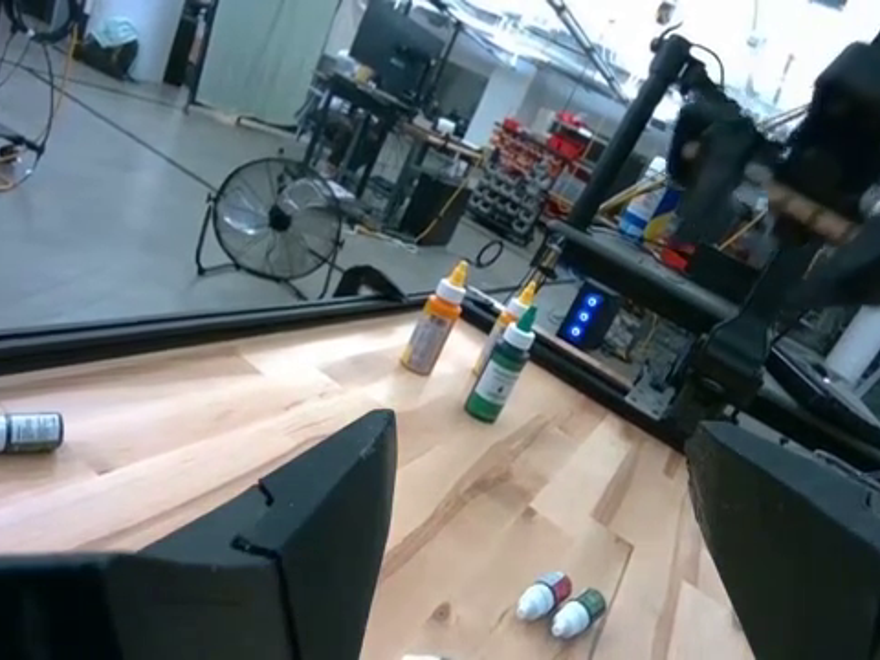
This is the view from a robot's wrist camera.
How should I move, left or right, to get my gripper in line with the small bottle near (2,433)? Left
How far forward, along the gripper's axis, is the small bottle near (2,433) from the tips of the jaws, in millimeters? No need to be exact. 165 millimetres
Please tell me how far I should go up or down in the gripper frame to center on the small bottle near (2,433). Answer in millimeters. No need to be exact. Down: 92 millimetres
